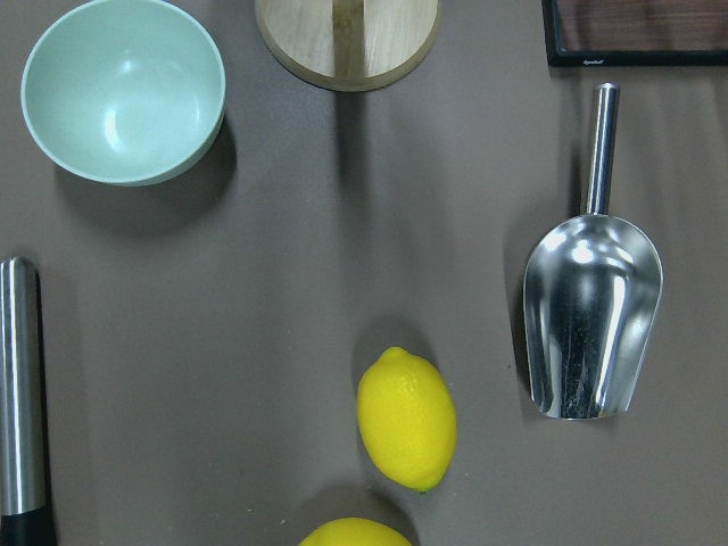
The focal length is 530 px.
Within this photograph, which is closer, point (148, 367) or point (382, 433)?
point (382, 433)

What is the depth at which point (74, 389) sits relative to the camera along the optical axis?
37.4 centimetres

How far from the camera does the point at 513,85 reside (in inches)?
16.78

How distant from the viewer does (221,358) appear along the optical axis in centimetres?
38.2

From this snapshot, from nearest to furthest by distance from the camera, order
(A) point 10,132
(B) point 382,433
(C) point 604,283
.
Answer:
1. (B) point 382,433
2. (C) point 604,283
3. (A) point 10,132

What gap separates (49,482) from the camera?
363mm

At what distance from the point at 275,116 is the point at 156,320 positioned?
0.18 m

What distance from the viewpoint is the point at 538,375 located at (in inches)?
14.80

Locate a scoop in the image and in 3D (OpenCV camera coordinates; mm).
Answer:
(592,307), at (160, 26, 372)

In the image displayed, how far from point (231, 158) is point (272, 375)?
0.552 feet

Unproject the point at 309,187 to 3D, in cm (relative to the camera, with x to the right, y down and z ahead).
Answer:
(-4.3, -6.5, 40.5)

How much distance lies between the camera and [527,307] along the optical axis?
0.37 metres

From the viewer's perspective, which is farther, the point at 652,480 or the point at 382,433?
the point at 652,480

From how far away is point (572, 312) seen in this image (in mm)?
373

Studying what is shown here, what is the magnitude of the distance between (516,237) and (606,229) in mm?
65

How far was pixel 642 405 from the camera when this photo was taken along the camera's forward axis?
391mm

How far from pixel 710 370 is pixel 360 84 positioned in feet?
1.14

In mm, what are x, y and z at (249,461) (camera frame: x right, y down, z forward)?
(-82, 134, 372)
